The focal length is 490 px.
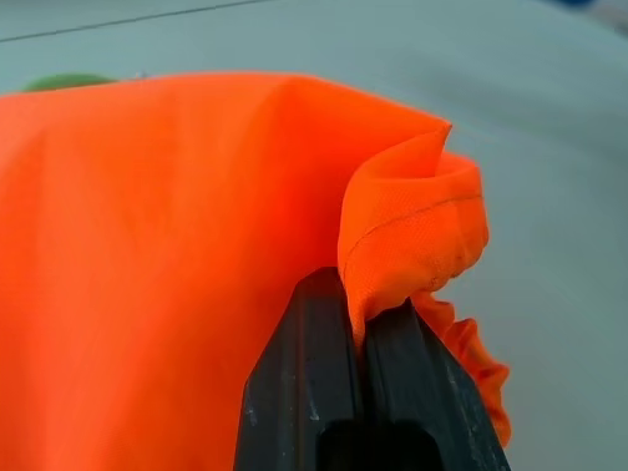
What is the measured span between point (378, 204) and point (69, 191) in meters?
0.07

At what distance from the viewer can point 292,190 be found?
9.5 centimetres

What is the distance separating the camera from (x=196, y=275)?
9.1 centimetres

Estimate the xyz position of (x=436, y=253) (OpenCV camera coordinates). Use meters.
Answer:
(0.019, 0.003, 0.075)

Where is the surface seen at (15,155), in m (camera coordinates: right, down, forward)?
(-0.068, -0.018, 0.109)

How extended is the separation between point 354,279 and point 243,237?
2.9 cm

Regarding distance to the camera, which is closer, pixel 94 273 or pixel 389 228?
pixel 389 228

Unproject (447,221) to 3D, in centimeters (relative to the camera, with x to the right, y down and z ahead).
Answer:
(2.1, -0.2, 7.8)

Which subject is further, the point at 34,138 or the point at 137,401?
the point at 34,138

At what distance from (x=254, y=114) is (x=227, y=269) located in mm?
33

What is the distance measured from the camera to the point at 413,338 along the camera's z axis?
67mm

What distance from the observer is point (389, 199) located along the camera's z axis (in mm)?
75

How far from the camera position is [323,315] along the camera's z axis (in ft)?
0.23

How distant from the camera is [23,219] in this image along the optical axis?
104 millimetres

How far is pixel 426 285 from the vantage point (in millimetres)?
75

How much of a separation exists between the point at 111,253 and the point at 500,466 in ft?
0.26

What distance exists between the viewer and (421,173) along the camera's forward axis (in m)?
0.09

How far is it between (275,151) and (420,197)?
0.03 meters

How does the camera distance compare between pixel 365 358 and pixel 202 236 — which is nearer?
pixel 365 358

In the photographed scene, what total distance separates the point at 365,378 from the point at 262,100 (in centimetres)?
6.2

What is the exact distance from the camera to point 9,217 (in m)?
0.10
